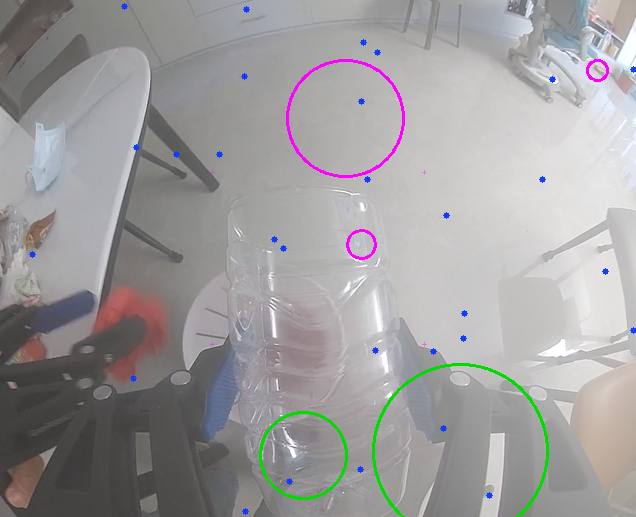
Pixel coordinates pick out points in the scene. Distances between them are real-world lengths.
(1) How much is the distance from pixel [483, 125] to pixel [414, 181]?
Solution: approx. 55.6 centimeters
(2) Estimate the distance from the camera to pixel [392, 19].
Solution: approx. 140.3 centimeters
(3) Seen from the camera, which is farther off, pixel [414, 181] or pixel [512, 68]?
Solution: pixel [512, 68]
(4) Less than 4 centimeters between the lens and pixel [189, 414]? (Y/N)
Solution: N
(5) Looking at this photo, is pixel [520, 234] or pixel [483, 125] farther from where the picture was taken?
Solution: pixel [483, 125]
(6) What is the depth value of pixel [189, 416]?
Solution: approx. 6.5 centimeters
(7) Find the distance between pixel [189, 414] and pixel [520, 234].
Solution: approx. 117.7 centimeters
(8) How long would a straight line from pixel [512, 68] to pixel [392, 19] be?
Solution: approx. 90.6 centimeters
